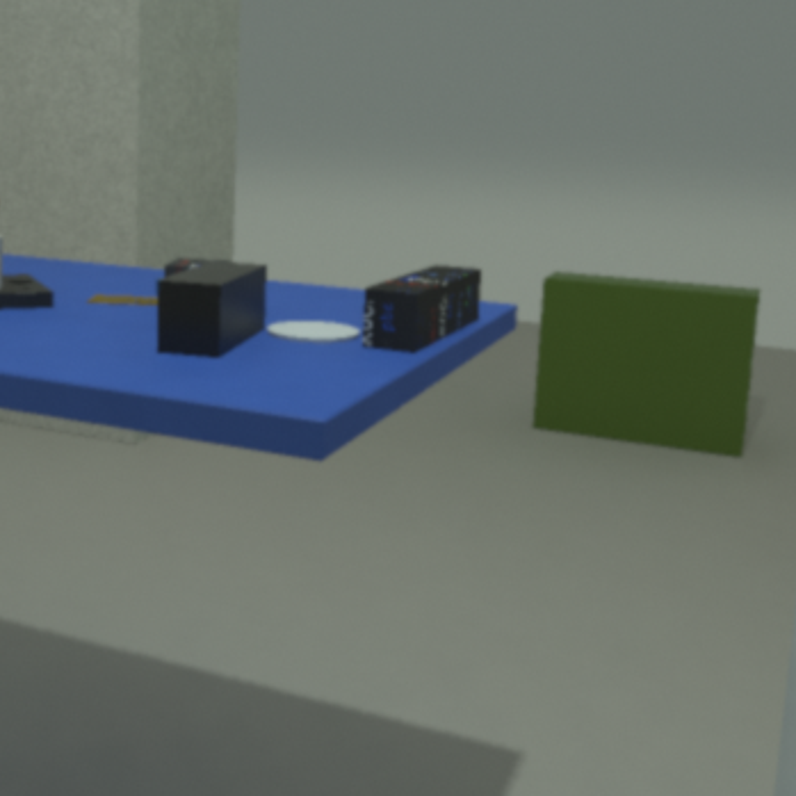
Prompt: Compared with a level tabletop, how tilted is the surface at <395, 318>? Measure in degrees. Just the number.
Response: 90

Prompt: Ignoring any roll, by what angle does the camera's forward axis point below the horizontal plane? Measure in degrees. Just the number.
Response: 14

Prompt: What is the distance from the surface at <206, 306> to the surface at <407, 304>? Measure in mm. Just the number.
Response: 178

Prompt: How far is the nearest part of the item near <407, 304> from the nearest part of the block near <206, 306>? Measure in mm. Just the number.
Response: 103

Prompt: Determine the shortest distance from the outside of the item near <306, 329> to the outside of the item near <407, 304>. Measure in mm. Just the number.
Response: 19

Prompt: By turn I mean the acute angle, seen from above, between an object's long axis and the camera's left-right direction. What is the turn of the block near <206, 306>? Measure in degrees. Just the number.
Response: 81

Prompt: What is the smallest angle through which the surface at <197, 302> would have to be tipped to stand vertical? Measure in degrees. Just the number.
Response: 0

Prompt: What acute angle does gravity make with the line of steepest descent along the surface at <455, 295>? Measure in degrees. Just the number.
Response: 1

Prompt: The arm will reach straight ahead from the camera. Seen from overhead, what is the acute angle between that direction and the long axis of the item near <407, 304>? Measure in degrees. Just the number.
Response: 19

